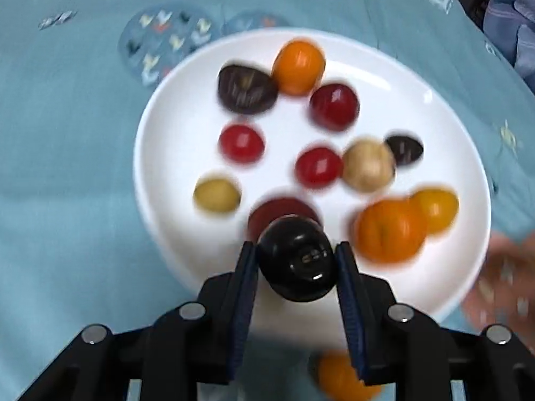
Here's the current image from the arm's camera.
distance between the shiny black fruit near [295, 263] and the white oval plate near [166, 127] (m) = 0.144
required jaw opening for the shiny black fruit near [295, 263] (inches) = 1.0
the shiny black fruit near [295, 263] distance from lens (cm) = 10.6
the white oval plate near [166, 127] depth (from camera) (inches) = 8.1
